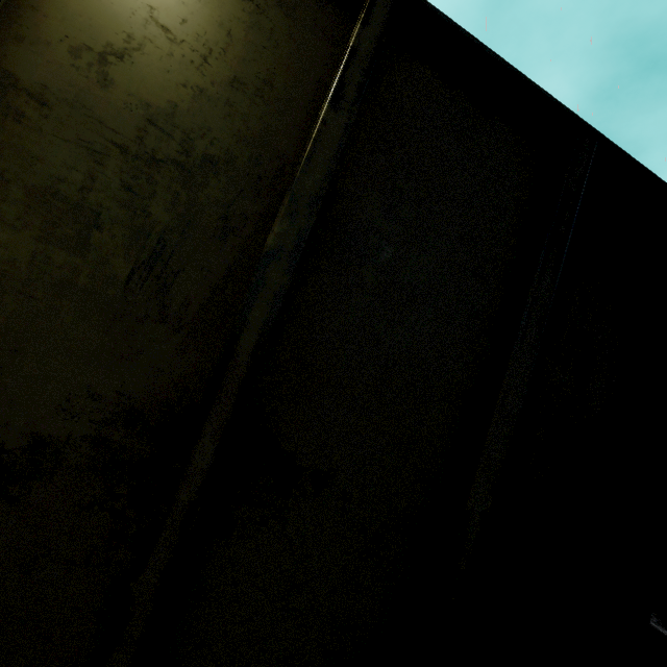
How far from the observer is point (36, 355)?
1.05 meters

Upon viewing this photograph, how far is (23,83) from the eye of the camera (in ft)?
3.47

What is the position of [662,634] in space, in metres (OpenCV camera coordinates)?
(2.70, 2.47, 2.74)

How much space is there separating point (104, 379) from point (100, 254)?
16.3 inches

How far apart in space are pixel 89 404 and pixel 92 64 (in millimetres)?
1133

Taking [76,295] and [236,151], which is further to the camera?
[236,151]

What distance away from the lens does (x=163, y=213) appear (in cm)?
117

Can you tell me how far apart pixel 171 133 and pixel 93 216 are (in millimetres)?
395

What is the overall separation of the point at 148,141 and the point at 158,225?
0.29m

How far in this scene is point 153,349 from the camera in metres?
1.15

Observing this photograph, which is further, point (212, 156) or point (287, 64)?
point (287, 64)

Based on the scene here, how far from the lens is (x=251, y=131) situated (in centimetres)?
126

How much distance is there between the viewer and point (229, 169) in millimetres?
1232

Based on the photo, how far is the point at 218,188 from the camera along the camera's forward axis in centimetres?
122

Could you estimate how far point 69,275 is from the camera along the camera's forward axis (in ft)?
3.55

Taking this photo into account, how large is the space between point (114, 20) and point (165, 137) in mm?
408

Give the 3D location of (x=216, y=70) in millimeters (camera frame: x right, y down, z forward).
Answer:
(-431, -968, 1227)

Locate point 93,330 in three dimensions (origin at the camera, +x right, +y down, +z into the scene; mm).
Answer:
(-790, -9, 1097)

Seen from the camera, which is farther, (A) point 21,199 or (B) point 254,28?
(B) point 254,28

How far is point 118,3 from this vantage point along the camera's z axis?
3.74ft

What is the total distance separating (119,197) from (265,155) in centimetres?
53
